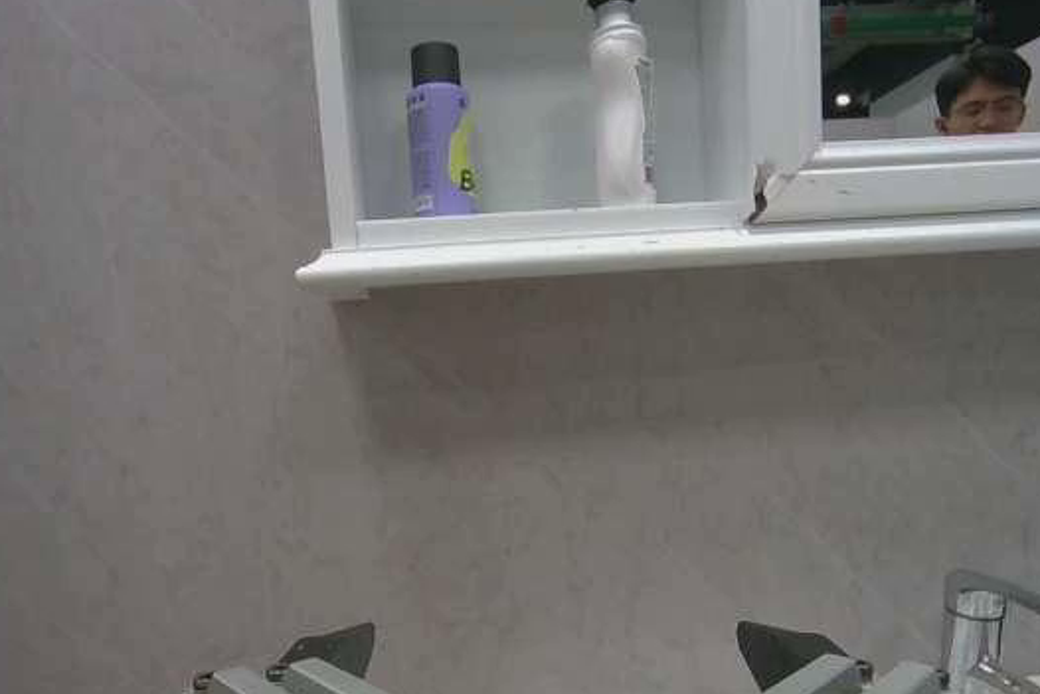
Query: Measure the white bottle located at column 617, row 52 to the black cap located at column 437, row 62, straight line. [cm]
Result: 12.0
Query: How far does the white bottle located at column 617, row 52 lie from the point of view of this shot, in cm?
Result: 50.5
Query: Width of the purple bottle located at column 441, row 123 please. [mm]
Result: 42
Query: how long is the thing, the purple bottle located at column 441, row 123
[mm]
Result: 115
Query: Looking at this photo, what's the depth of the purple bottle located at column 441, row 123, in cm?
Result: 51.6
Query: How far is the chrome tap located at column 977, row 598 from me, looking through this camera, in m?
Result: 0.565
